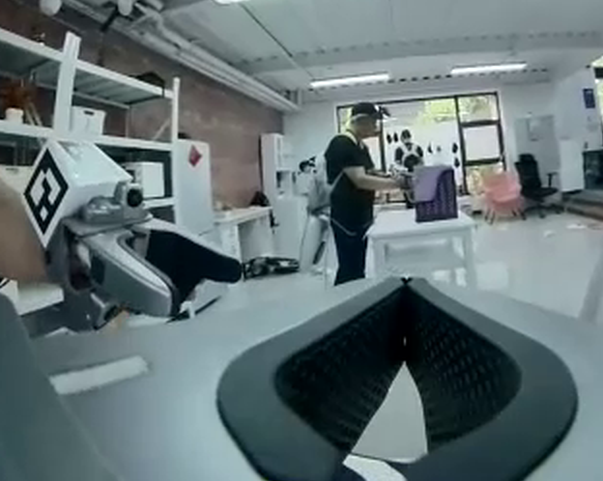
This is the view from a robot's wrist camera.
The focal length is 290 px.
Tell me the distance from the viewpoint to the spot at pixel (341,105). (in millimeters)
4801 mm

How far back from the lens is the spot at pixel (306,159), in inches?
211.7 in

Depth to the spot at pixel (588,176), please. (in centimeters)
325.3 cm

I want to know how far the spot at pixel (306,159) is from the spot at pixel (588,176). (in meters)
5.081 m

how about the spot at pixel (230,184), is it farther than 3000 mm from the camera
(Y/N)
Y

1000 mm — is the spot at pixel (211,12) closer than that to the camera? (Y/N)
N

